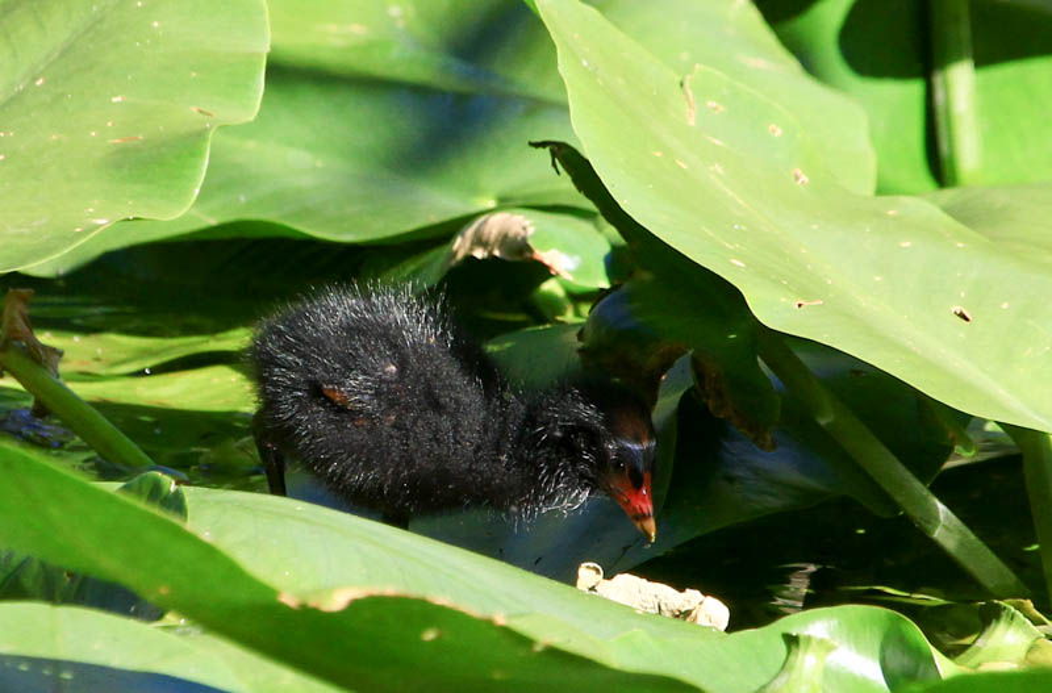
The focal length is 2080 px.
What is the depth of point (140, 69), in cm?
57.8
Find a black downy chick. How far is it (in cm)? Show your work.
Pixel: (435, 417)
Endpoints: (250, 358), (648, 476)
Size in the image = √((648 − 250)² + (476 − 358)²) = 415 px
Real size ≈ 12.1 cm
Depth = focal length × real size / size in the image = 2080 × 12.1 / 415 = 60.6 cm
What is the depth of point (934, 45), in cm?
77.9
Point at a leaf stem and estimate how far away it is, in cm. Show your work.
Pixel: (888, 471)
Endpoints: (759, 332), (1011, 595)
Size in the image = √((1011 − 759)² + (595 − 332)²) = 364 px
Real size ≈ 9.2 cm
Depth = focal length × real size / size in the image = 2080 × 9.2 / 364 = 52.6 cm
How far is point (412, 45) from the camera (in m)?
0.75
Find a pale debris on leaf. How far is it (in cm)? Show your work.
Pixel: (654, 597)
Endpoints: (577, 575), (729, 618)
Size in the image = √((729 − 577)² + (618 − 575)²) = 158 px
Real size ≈ 3.7 cm
Depth = focal length × real size / size in the image = 2080 × 3.7 / 158 = 48.7 cm
